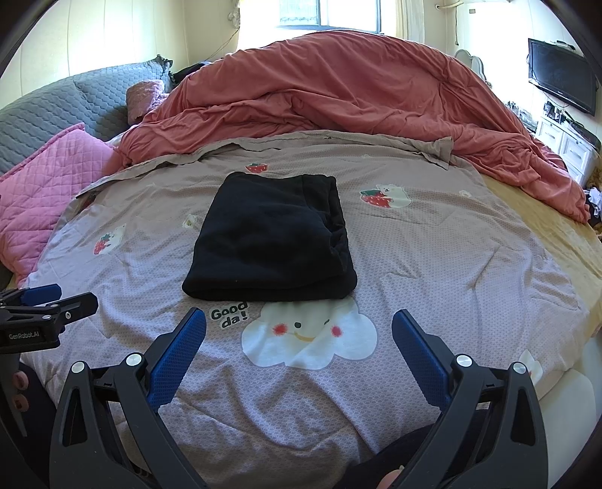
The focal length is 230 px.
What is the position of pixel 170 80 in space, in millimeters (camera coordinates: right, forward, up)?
(-1051, 1287, 1358)

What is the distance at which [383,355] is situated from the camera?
195 mm

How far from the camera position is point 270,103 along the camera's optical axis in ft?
1.991

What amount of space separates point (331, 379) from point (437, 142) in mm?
673

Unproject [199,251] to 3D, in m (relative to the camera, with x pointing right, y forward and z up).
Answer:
(-0.126, 0.274, -0.006)

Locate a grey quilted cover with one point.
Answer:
[67, 105]

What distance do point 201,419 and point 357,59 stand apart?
0.909 m

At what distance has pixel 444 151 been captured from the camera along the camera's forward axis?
53.6 cm

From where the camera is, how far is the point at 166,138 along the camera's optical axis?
1.926ft

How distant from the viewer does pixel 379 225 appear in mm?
344

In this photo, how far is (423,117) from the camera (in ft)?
1.871

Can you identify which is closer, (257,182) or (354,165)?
(257,182)

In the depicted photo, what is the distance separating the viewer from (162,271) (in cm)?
29.8

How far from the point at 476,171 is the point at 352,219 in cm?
46.8

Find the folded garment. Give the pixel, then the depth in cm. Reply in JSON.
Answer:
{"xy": [271, 236], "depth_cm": 26.5}

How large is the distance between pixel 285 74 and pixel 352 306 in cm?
69.3

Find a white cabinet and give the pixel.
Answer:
(564, 138)

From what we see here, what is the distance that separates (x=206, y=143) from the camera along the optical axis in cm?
61.3

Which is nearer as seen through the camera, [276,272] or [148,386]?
[148,386]

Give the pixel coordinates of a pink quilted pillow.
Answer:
(49,180)

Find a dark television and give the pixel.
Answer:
[560,75]

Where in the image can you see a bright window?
[327, 13]

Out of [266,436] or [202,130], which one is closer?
[266,436]
